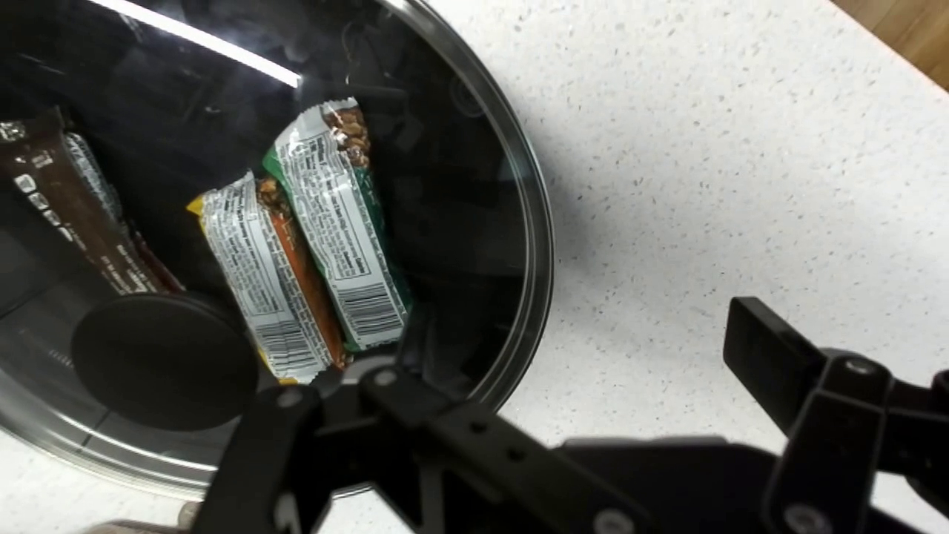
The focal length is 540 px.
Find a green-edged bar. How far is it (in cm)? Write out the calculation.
Location: (337, 230)
Opposite edges: (304, 109), (375, 347)
Size in the image = √((375 − 304)² + (347 − 109)²) = 248 px
Physical size ≈ 12.6 cm
Distance from the camera = focal length × physical size ÷ size in the image = 540 × 12.6 ÷ 248 = 27.4 cm
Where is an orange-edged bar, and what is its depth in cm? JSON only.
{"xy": [267, 289], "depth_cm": 26.7}
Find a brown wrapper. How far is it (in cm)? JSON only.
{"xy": [70, 200], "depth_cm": 24.0}
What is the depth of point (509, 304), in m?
0.298
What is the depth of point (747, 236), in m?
0.306
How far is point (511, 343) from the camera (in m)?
0.260
